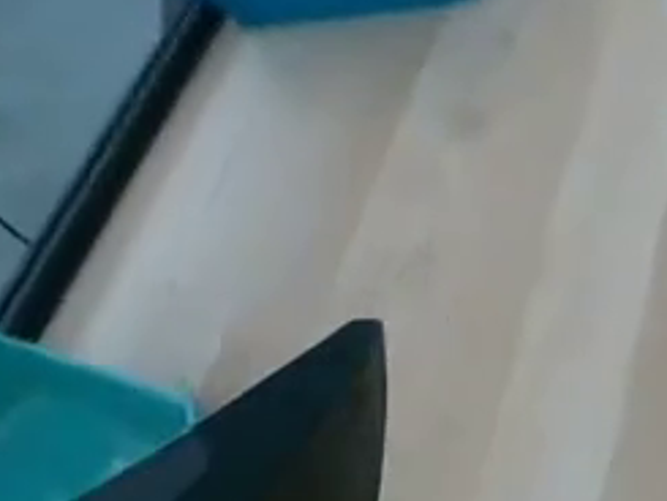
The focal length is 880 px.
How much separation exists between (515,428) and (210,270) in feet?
0.596

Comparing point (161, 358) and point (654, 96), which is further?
point (161, 358)

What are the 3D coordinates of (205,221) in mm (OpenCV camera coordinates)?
(-62, -15, 460)

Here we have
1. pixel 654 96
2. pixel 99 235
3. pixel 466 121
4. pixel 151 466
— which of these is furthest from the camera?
pixel 99 235

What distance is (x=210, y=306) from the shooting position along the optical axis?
0.425m

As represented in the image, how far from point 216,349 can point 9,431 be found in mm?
106

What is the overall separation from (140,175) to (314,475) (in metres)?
0.443

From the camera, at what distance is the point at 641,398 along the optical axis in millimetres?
297

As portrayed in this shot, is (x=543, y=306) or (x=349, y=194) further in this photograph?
(x=349, y=194)

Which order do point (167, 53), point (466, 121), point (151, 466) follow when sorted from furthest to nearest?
point (167, 53)
point (466, 121)
point (151, 466)

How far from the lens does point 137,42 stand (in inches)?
88.80

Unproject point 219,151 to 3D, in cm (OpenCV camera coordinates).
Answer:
(-5.9, -5.3, 48.6)

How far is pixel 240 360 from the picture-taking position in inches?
15.70

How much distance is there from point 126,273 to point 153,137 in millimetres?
91

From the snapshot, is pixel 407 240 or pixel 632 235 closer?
pixel 632 235

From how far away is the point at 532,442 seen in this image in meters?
0.310

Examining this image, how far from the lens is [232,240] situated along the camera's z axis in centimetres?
44.2

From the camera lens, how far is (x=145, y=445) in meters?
0.396

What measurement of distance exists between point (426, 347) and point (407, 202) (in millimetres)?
76

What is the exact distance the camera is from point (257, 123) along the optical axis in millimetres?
484

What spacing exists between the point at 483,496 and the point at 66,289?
263mm

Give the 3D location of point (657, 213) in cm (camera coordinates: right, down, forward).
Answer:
(12.7, -1.4, 33.1)

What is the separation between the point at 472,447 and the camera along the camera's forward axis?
0.320 meters
